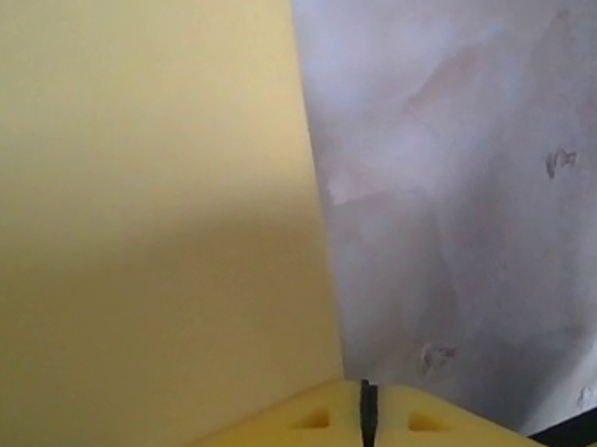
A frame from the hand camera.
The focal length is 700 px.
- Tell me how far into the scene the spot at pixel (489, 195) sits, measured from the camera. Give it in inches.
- 4.8in
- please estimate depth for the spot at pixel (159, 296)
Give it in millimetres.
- 69mm
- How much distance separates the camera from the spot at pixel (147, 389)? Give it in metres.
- 0.070m
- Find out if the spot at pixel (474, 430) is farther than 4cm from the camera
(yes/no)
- yes
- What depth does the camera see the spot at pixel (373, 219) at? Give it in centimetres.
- 10.0cm
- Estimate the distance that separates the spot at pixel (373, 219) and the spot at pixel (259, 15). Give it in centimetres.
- 3.8cm
